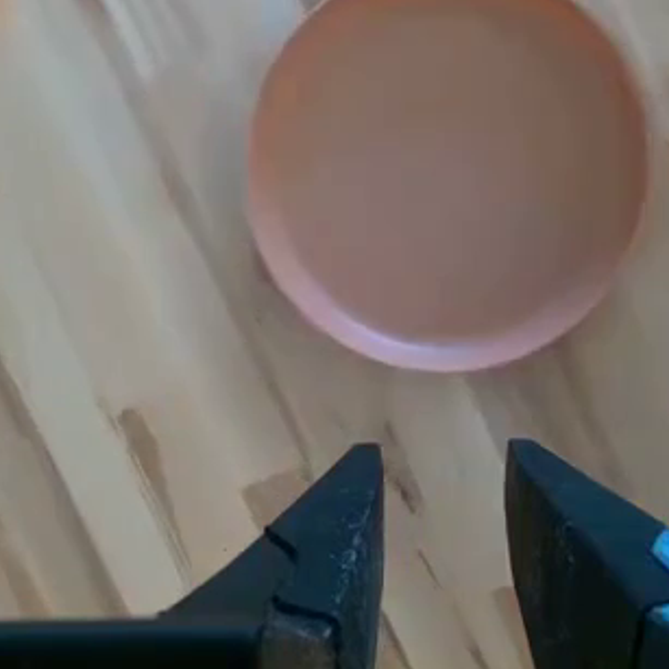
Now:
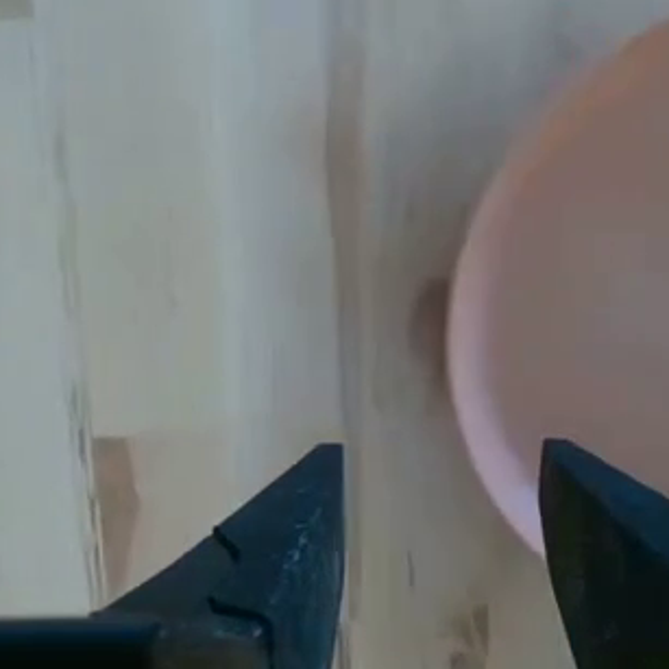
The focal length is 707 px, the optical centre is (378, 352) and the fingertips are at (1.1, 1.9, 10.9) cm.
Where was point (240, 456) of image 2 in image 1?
[199, 387]
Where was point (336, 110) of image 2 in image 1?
[165, 170]
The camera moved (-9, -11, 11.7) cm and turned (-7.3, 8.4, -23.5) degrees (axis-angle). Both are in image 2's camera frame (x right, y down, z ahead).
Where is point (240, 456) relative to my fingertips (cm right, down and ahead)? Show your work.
In image 1: (199, 387)
Lens distortion: small
Without the rotation = (199, 387) rotated by (7.3, -8.4, 23.5) degrees = (104, 198)
Shift in y = 198 - 456 = -258 px
Pixels from centre = 198 - 352 = -154 px
Depth = (focal length * move down - pixels from centre * move ahead) / shift = (707 * (-11) - (-154) * 11.7) / (-258) = (-7777 - (-1801.8)) / (-258) = -5975.2 / (-258) = 23.2 cm
Right of the camera = (x - centre x) * depth / focal length = (240 - 378) * 23.2 / 707 = -4.5 cm
Down from the camera = (y - centre y) * depth / focal length = (456 - 352) * 23.2 / 707 = 3.4 cm
Offset = (right, down, depth) - fingertips = (-4.5, 3.4, 23.2) - (1.1, 1.9, 10.9) = (-5.6, 1.5, 12.3) cm
Between the fingers? no
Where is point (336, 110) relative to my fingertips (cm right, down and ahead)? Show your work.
In image 1: (165, 170)
Lens distortion: small
Without the rotation = (165, 170) rotated by (7.3, -8.4, 23.5) degrees = (156, -40)
Shift in x = 156 - 336 = -180 px
Pixels from centre = 156 - 378 = -222 px
Depth = (focal length * move right - pixels from centre * move ahead) / shift = (707 * (-9) - (-222) * 11.7) / (-180) = (-6363 - (-2597.4)) / (-180) = -3765.6 / (-180) = 20.9 cm
Right of the camera = (x - centre x) * depth / focal length = (336 - 378) * 20.9 / 707 = -1.2 cm
Down from the camera = (y - centre y) * depth / focal length = (110 - 352) * 20.9 / 707 = -7.2 cm
Offset = (right, down, depth) - fingertips = (-1.2, -7.2, 20.9) - (1.1, 1.9, 10.9) = (-2.3, -9.1, 10.0) cm
Between the fingers? no
